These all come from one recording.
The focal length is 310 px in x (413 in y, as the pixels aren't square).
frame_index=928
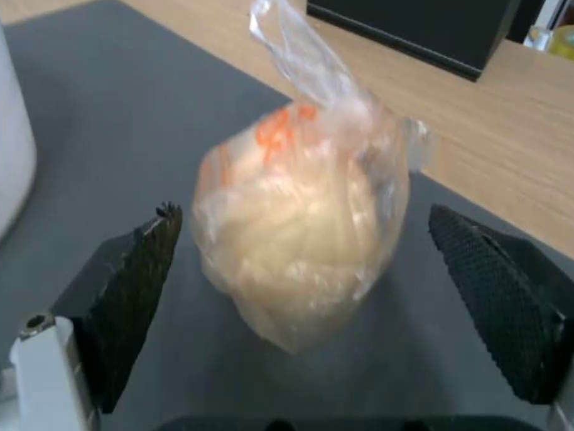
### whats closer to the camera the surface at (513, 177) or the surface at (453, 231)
surface at (453, 231)

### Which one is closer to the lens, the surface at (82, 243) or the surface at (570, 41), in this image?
surface at (82, 243)

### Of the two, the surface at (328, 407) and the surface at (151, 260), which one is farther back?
surface at (328, 407)

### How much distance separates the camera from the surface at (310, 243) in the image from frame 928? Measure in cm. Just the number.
10.8

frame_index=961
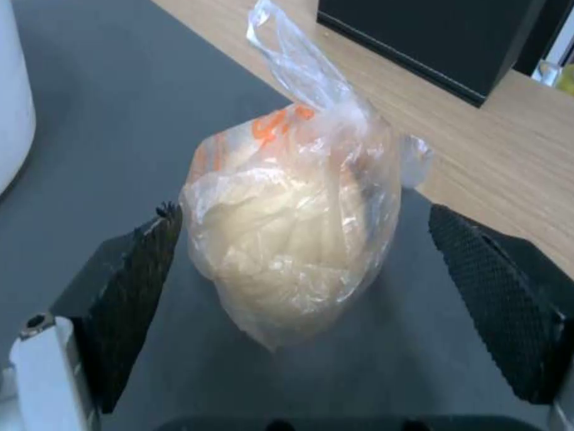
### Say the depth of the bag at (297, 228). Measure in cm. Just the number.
11.0

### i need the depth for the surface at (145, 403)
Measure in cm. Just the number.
11.7

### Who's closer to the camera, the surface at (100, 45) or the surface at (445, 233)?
surface at (445, 233)

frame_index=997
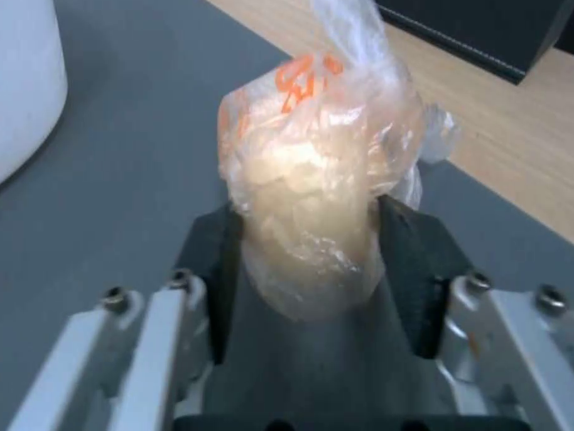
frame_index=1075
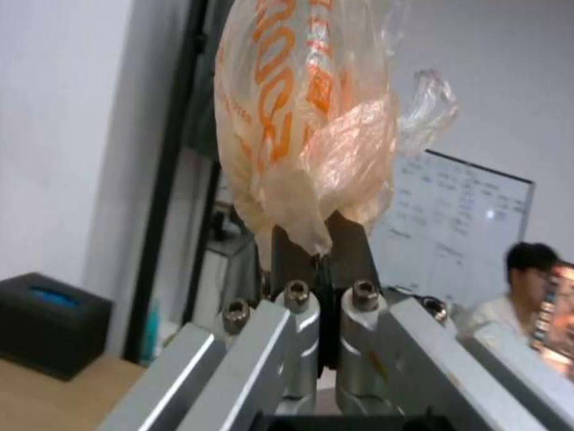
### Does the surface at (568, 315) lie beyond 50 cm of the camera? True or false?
True

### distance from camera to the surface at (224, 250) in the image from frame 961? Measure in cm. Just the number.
10.9

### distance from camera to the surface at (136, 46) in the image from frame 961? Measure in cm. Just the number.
27.8

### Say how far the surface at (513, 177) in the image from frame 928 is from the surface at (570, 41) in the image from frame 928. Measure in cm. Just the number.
49.3

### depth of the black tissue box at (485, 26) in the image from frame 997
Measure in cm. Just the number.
27.2

